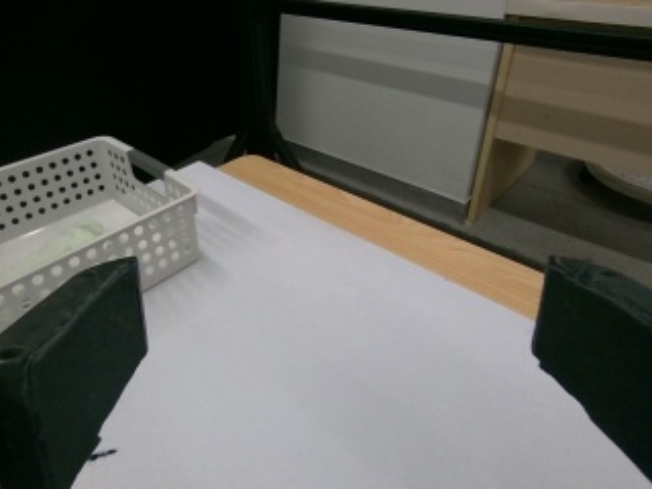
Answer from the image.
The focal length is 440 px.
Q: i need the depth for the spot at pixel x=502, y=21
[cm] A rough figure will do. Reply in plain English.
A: The estimated depth of the spot at pixel x=502, y=21 from the camera is 87 cm.
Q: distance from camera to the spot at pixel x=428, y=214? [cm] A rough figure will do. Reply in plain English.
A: The z-distance from the camera to the spot at pixel x=428, y=214 is 160 cm.
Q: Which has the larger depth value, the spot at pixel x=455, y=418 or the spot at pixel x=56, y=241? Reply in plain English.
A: Comparing how far the spot at pixel x=455, y=418 and the spot at pixel x=56, y=241 are from the camera, the farther is the spot at pixel x=56, y=241.
